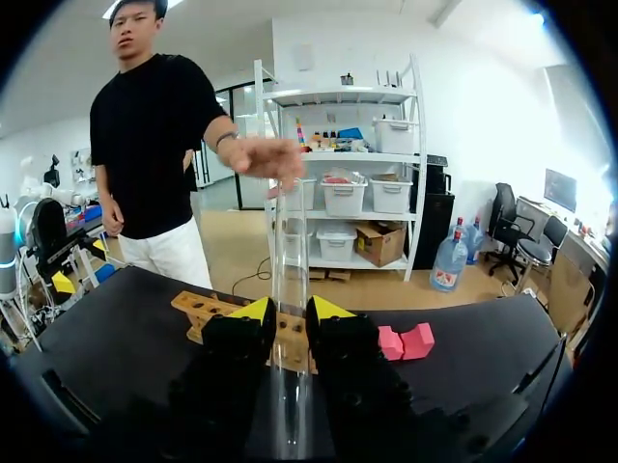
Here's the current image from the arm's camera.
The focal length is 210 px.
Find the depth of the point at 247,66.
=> 2444 mm
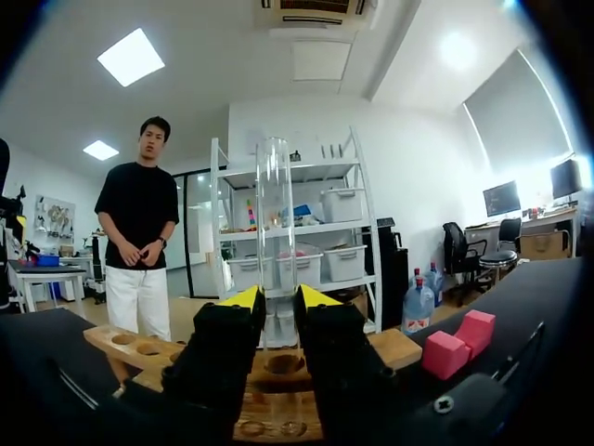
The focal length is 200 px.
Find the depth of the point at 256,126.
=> 1957 mm
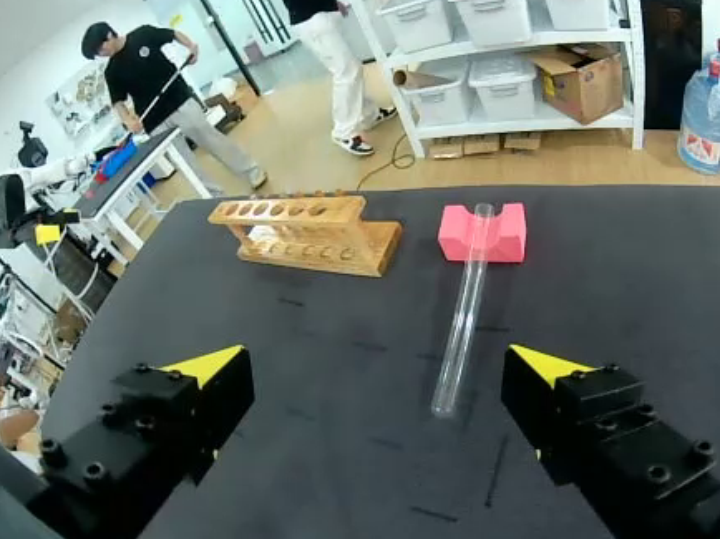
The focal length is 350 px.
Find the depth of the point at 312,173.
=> 2183 mm
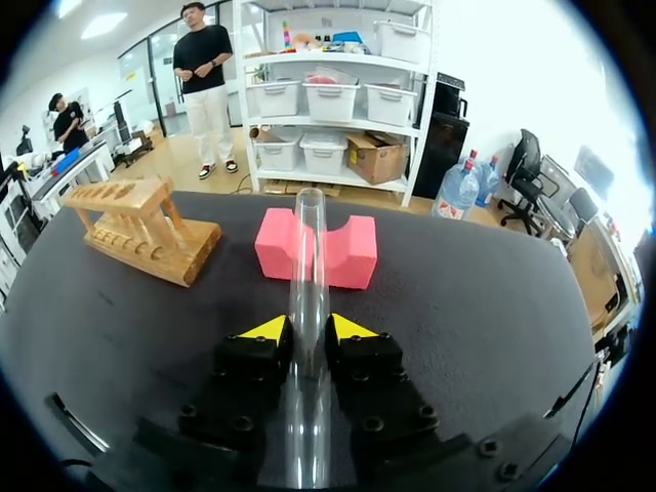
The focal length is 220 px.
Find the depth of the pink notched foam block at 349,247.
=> 143 mm
